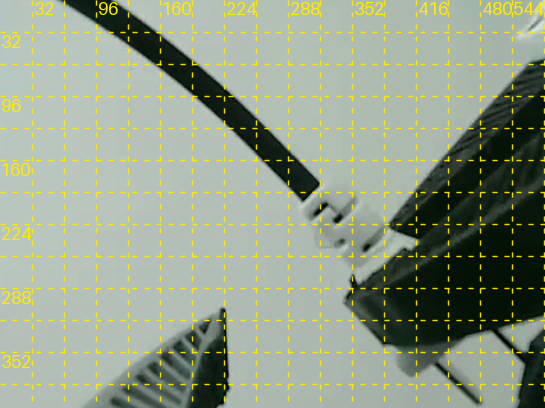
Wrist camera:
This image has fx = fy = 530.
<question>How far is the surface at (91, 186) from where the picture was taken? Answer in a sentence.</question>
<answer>The camera is separated from the surface at (91, 186) by 506 mm.</answer>
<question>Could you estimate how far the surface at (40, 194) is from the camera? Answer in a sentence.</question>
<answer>The estimated depth of the surface at (40, 194) from the camera is 498 mm.</answer>
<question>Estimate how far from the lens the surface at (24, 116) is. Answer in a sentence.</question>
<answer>The camera sees the surface at (24, 116) at a depth of 507 mm.</answer>
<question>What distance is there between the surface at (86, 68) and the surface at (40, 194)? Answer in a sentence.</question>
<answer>The distance of the surface at (86, 68) from the surface at (40, 194) is about 129 mm.</answer>
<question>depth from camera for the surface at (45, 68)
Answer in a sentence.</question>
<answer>In camera coordinates, the surface at (45, 68) has a depth of 516 mm.</answer>
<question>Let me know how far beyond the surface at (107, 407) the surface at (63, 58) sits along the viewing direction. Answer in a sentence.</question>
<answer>Depth-wise, the surface at (63, 58) exceeds the surface at (107, 407) by 429 mm.</answer>
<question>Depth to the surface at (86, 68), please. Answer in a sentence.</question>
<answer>As far as I can tell, the surface at (86, 68) is 521 mm from the camera.</answer>
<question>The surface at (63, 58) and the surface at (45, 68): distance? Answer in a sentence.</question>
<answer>The real-world distance between the surface at (63, 58) and the surface at (45, 68) is approximately 19 mm.</answer>
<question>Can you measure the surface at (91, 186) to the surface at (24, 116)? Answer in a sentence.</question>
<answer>distance from the surface at (91, 186) to the surface at (24, 116) is roughly 89 mm</answer>
